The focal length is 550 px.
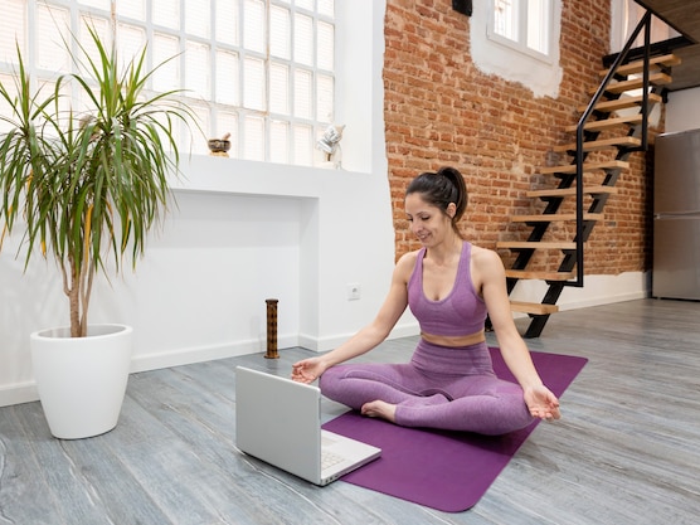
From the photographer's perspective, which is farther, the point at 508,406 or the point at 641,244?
the point at 641,244

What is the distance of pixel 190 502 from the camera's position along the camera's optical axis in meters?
1.49

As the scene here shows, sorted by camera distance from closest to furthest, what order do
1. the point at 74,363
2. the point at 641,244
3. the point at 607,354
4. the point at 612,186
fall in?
the point at 74,363 → the point at 607,354 → the point at 612,186 → the point at 641,244

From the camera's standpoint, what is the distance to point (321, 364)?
213cm

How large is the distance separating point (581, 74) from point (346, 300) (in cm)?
380

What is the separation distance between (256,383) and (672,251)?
6.25 meters

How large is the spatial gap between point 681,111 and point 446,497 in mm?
7131

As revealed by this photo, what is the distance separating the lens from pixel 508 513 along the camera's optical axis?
1448 mm

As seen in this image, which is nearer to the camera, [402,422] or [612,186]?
[402,422]

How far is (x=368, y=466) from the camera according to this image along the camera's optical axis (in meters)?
1.71

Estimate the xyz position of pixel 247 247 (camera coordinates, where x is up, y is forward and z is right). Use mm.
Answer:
(93, 3366, -632)

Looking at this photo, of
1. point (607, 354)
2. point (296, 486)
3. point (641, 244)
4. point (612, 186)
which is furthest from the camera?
point (641, 244)

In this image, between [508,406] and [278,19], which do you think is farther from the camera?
[278,19]

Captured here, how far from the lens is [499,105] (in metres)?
4.76

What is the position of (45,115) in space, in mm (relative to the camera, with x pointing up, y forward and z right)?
(546, 2020, -1128)

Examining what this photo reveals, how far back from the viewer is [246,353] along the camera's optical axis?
3.37 metres

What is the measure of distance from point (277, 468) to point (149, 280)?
5.32ft

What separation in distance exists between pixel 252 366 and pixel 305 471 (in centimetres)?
150

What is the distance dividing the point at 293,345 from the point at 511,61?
125 inches

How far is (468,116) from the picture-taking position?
4.48 meters

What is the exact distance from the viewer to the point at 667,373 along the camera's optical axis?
2.98 meters

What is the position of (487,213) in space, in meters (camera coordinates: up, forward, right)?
(0.42, 4.72, 1.18)

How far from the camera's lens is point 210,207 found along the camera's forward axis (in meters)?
3.18
